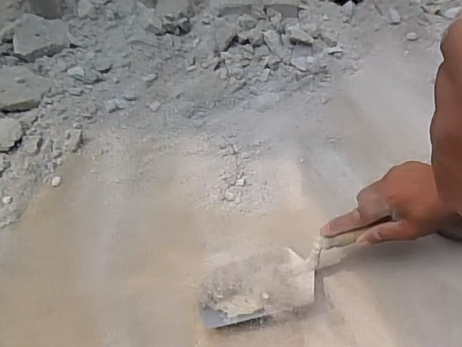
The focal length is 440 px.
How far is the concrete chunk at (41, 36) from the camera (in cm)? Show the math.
Edges: (12, 37), (69, 37)
Real size ≈ 9.7 cm
Size in the image = 69 - 12 = 57 px
Depth = focal length × real size / size in the image = 440 × 9.7 / 57 = 74.9 cm
